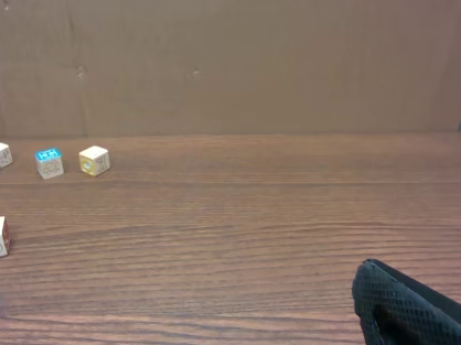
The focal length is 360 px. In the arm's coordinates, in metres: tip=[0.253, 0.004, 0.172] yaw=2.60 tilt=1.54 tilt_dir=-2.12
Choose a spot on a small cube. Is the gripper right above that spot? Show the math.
Small cube: at (94, 161)
Spot straight below the gripper: below the image
Offset right in the image ≈ -0.129 m
Offset up in the image ≈ 0.369 m
Image right, in the arm's axes = (cos(yaw), sin(yaw)) = (cos(2.60), sin(2.60)) = (-0.857, 0.516)
Image up, in the arm's axes = (-sin(yaw), cos(yaw)) = (-0.516, -0.857)
Move = offset right × image right + offset up × image up = -0.129 × (-0.857, 0.516) + 0.369 × (-0.516, -0.857) = (-0.080, -0.383) m
New position = tip + move = (0.253, 0.004) + (-0.080, -0.383) = (0.173, -0.379) m
Distance to move = √((-0.080)² + (-0.383)²) = 0.391 m
Lined up (within 0.02 m)? 0.391 ≥ 0.02, so no
